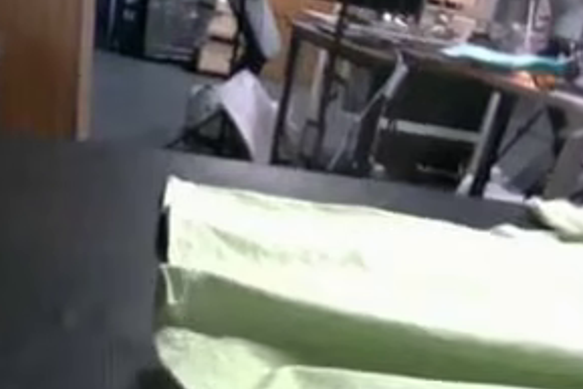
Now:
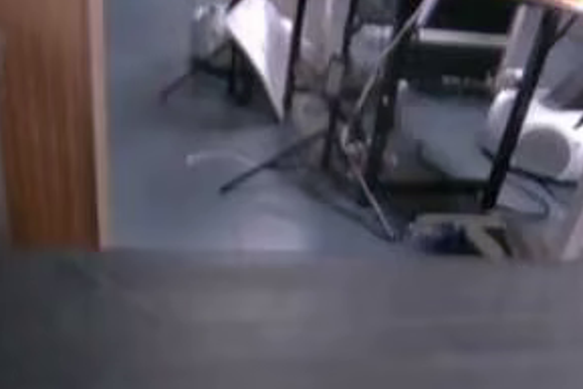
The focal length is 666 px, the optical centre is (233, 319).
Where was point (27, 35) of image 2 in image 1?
[29, 38]
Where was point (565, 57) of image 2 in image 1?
[526, 152]
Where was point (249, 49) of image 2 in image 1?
[236, 118]
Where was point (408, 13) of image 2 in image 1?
[377, 87]
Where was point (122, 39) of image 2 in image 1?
[121, 107]
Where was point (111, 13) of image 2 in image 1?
[114, 85]
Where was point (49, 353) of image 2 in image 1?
[12, 174]
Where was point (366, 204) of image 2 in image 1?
hidden
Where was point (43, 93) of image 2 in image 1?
[37, 87]
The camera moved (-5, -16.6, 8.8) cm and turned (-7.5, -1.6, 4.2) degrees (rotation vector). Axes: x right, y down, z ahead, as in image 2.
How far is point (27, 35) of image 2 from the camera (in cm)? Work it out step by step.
In image 1: (29, 38)
Lens distortion: small
Corrected for the turn = (29, 38) rotated by (7.5, 1.6, -4.2) degrees = (12, -52)
Parallax in y = -52 - 35 = -87 px
Pixels from centre = -52 - 319 = -371 px
Depth = (focal length * move down - pixels from centre * move ahead) / parallax = (666 * (-16.6) - (-371) * 8.8) / (-87) = (-11055.6 - (-3264.8)) / (-87) = -7790.8 / (-87) = 89.5 cm
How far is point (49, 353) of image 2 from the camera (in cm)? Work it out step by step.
In image 1: (12, 174)
Lens distortion: small
Corrected for the turn = (12, 174) rotated by (7.5, 1.6, -4.2) degrees = (11, 98)
Parallax in y = 98 - 353 = -255 px
Pixels from centre = 98 - 319 = -221 px
Depth = (focal length * move down - pixels from centre * move ahead) / parallax = (666 * (-16.6) - (-221) * 8.8) / (-255) = (-11055.6 - (-1944.8)) / (-255) = -9110.8 / (-255) = 35.7 cm
